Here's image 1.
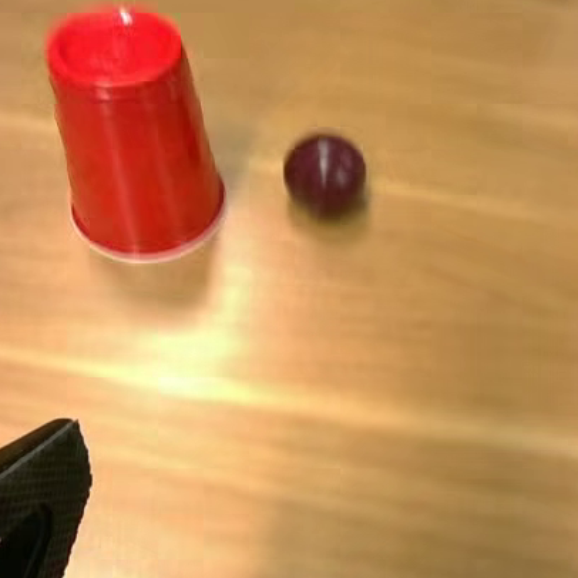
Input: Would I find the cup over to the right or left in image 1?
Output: Left
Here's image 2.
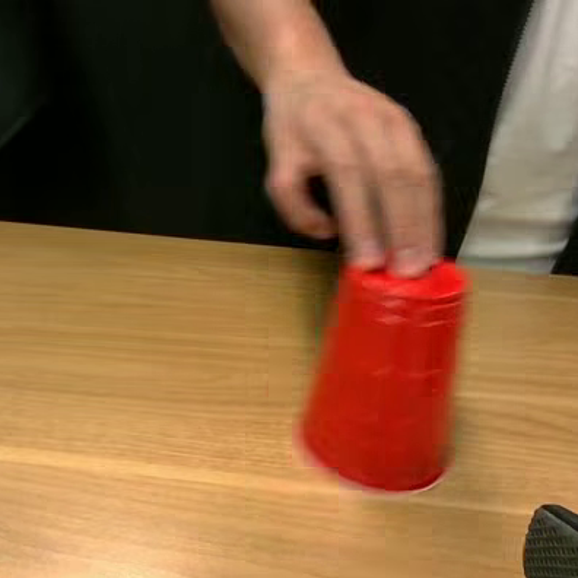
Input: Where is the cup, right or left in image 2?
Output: Right
